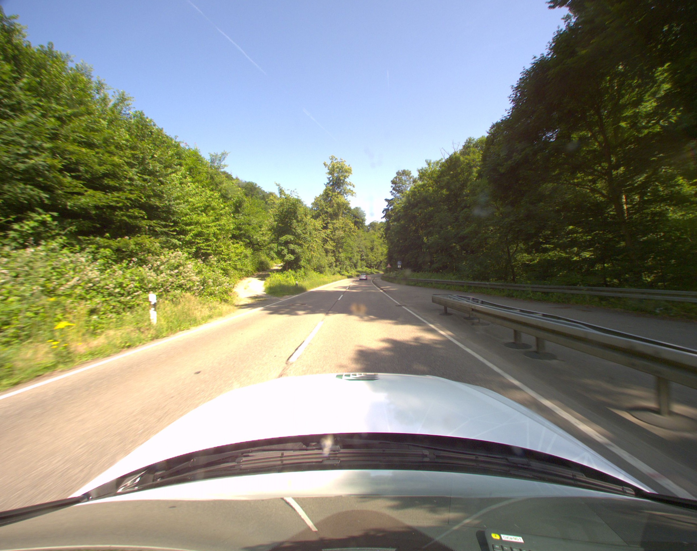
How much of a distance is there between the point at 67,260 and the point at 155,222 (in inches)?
245

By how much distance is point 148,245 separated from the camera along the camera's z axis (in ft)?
38.7

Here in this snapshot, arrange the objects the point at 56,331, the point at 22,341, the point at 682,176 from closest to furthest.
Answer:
the point at 56,331 < the point at 22,341 < the point at 682,176

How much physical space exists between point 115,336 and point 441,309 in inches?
418

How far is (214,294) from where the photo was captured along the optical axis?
47.1 feet

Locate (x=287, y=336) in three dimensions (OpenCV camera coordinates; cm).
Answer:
(-165, 156, 657)

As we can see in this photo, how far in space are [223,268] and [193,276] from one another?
568 cm

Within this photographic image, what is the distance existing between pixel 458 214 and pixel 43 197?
28.9m

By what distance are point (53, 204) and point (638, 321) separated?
18.4 meters

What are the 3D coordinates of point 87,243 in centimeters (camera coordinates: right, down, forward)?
(-1057, -121, 1038)

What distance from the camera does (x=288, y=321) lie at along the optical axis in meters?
8.80

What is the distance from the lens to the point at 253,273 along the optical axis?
3555 cm

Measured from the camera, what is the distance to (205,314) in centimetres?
1008

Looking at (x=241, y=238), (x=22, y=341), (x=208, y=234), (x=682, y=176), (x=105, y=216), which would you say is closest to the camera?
(x=22, y=341)

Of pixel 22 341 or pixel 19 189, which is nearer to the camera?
pixel 22 341

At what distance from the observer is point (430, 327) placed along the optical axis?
24.5ft

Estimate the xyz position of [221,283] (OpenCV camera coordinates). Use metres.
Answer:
(-8.02, 0.59, 15.90)

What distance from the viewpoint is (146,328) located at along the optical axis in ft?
21.9

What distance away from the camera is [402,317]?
9461 mm

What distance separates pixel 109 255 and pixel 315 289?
19673mm

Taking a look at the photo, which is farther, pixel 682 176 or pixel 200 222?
pixel 200 222

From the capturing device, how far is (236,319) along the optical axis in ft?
31.0

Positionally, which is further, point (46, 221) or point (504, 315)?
point (46, 221)
